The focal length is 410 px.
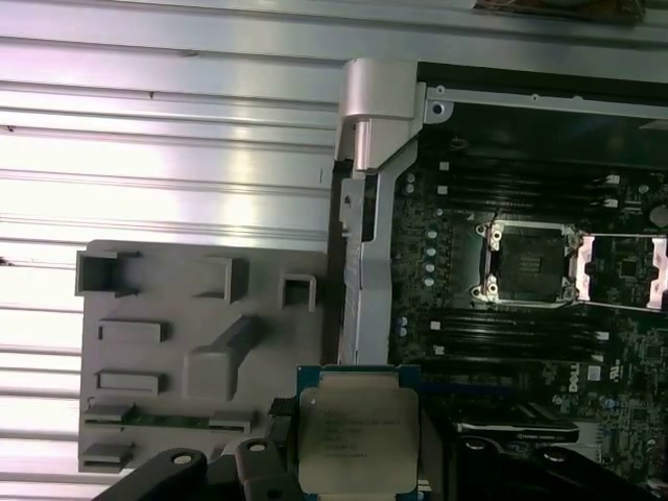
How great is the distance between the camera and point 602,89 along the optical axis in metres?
0.215

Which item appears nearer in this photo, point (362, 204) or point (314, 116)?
point (362, 204)

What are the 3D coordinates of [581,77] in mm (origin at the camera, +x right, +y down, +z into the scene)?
(130, -93, 214)

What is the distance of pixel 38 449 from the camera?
1.236ft

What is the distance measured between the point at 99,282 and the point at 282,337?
6.47 inches

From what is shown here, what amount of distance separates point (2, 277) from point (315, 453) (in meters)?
0.379

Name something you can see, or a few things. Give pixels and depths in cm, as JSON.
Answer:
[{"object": "socket", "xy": [526, 260], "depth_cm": 36.7}]

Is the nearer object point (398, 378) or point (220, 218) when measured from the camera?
point (398, 378)

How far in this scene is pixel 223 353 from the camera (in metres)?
0.238

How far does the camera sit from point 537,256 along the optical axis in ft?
1.203

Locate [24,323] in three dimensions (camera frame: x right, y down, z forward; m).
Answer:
(-0.283, 0.062, 0.374)

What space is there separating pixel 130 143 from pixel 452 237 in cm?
30.1

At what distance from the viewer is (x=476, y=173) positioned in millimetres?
364

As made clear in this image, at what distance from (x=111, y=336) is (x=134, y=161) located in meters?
0.158

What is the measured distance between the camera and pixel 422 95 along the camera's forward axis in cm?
21.3

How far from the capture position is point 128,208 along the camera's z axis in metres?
0.373

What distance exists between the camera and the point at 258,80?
0.374 meters

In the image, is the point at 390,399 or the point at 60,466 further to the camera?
the point at 60,466
